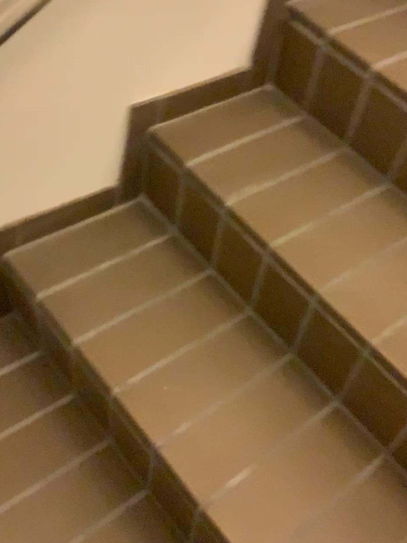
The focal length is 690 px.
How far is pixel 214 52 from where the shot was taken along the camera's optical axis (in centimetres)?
117

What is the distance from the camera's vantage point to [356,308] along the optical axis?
1.03 metres

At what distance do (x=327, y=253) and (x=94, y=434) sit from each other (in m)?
0.50

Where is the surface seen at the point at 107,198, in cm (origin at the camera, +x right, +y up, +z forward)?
(-18, 14, 128)

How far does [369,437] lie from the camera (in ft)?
3.55

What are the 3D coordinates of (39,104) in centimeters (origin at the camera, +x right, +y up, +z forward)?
(-24, 24, 100)

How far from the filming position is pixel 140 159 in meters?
1.23

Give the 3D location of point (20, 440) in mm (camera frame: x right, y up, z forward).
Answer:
(-302, -279, 1164)

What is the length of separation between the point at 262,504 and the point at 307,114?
0.70 metres

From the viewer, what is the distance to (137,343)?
1123 mm

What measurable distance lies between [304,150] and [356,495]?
1.93ft

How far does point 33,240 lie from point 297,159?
1.60ft

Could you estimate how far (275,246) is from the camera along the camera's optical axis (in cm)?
108

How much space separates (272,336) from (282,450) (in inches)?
8.0

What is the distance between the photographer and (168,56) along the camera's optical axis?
1107 mm

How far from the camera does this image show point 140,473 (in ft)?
3.77

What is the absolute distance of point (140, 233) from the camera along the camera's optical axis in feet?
4.25
